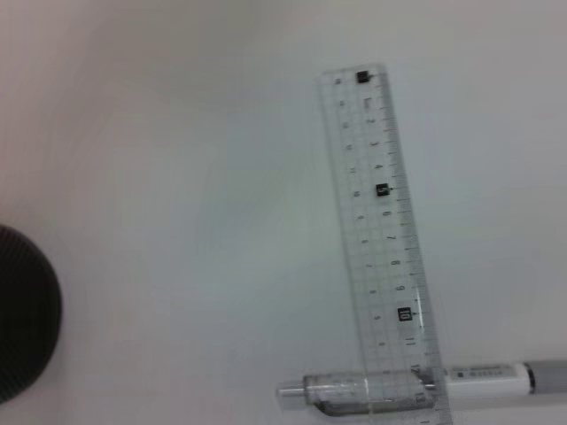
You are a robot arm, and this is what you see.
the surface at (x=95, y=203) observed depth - 229 mm
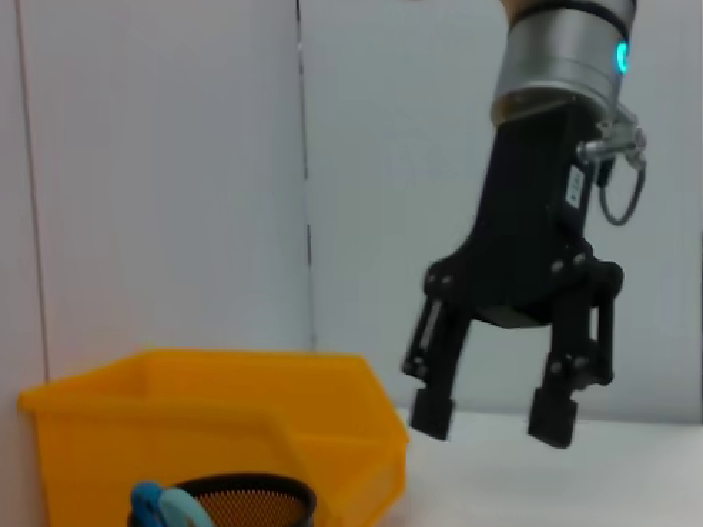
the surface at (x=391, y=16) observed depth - 890 mm
